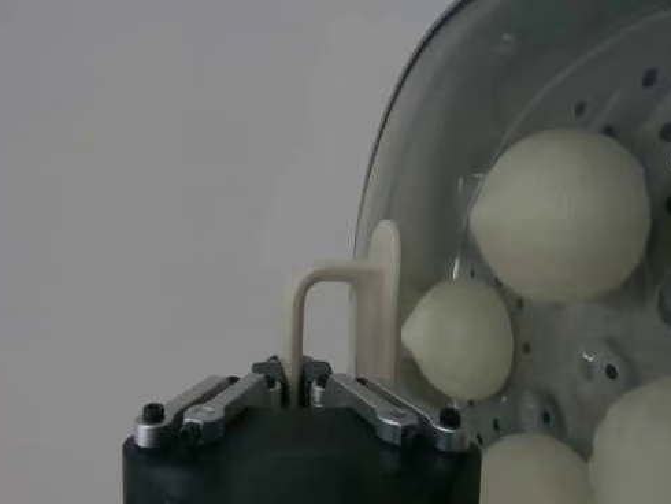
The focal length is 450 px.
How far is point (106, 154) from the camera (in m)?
0.461
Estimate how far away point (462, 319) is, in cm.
26.6
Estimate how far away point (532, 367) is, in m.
0.246
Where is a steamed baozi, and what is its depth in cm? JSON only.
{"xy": [560, 215], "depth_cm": 18.0}
